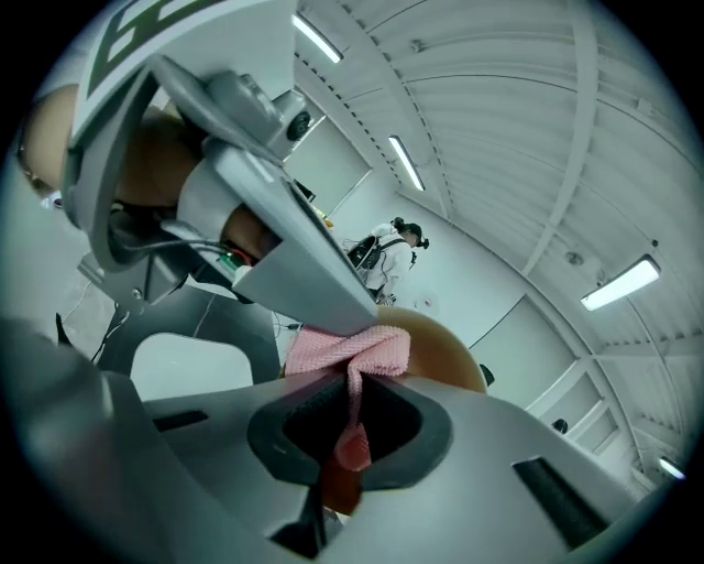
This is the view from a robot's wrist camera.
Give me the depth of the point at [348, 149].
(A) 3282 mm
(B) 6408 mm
(A) 3282 mm
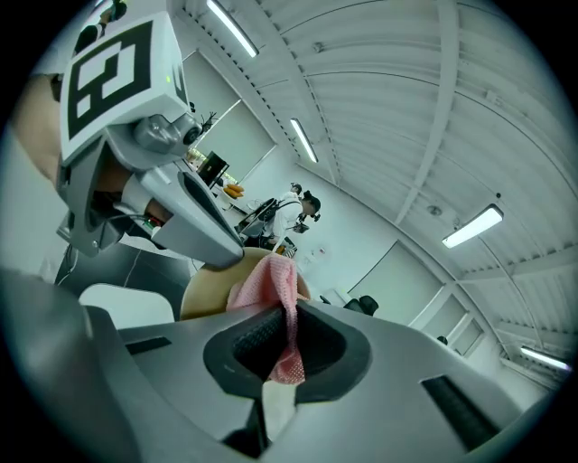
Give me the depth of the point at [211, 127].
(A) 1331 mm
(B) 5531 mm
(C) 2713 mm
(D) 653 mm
(C) 2713 mm
